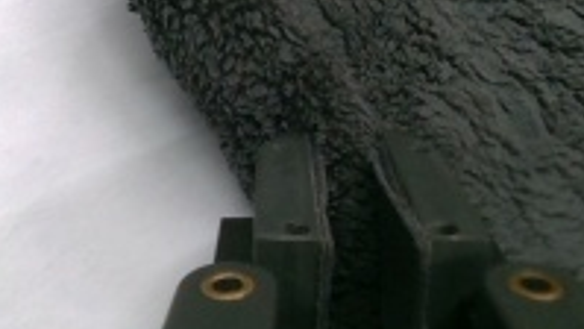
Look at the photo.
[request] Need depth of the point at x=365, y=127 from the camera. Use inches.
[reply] Maybe 3.8 in.
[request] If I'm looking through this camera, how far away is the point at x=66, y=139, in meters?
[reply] It's roughly 0.116 m from the lens.
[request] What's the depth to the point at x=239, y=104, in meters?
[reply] 0.097 m, roughly.
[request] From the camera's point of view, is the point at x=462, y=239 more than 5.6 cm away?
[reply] yes
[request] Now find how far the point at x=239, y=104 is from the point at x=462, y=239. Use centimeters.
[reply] approx 4.1 cm
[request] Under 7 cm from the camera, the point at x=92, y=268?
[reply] no
